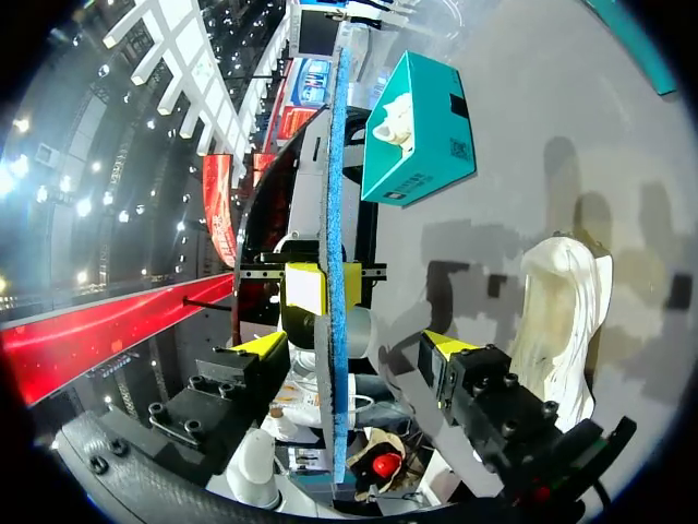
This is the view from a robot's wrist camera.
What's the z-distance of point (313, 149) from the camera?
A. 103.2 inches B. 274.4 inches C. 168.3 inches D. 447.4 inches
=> A
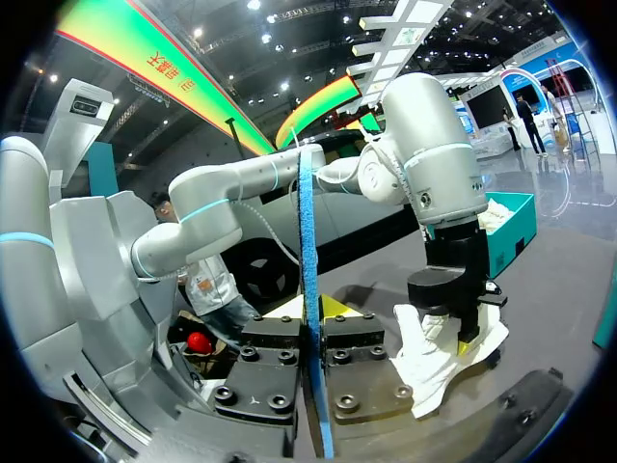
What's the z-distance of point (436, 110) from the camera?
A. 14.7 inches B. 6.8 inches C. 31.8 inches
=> B
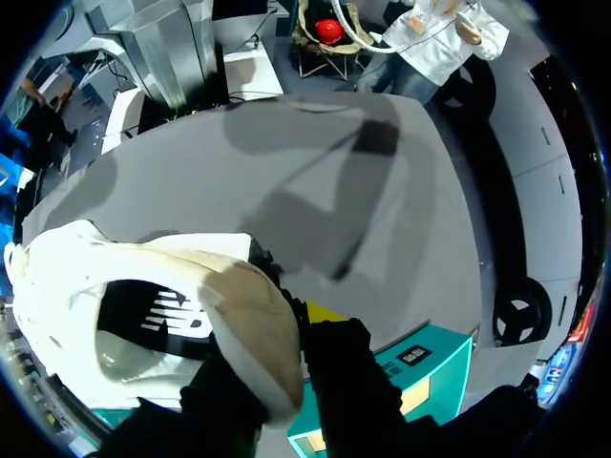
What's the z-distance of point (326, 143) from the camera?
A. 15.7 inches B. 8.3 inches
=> A
